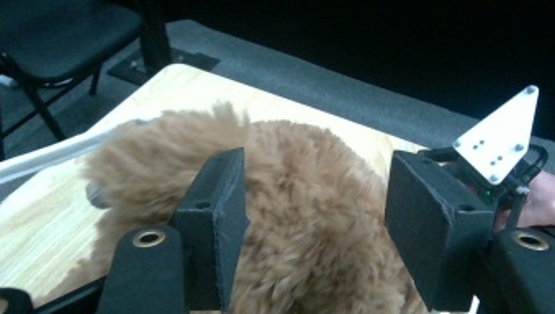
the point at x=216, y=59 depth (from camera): 1.52 meters.
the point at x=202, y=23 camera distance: 1.61 meters.
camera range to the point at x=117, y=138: 0.11 meters.
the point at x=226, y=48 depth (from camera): 1.58 meters.
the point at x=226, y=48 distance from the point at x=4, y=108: 0.86 meters.
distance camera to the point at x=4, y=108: 1.29 meters.
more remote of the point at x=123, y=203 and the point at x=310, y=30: The point at x=310, y=30.
